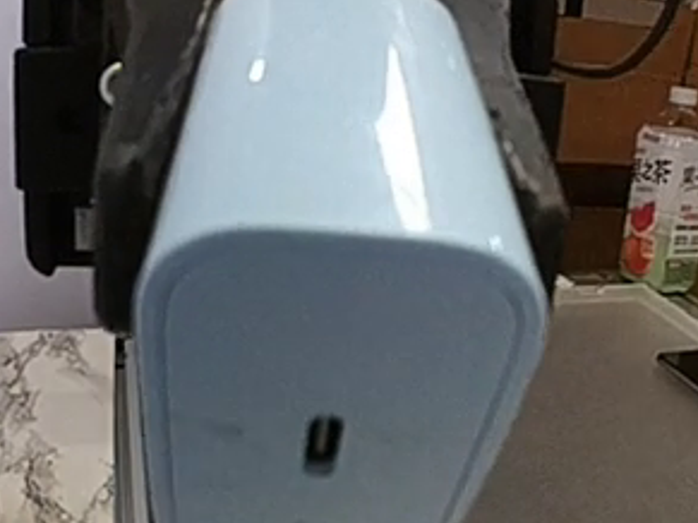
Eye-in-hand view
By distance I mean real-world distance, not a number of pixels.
**Question:** Give an estimate of the distance between point <574, 97> and point <133, 178>. Tell me briefly.
**Answer:** That's roughly 2113 mm.

**Question:** Give an estimate of the distance between point <344, 58> and point <53, 507>. Tell me briefly.
**Answer:** That's roughly 434 mm.

**Question:** Give an estimate of the distance between point <682, 279> and point <682, 421>. Tell me briefly.
**Answer:** That's roughly 316 mm.

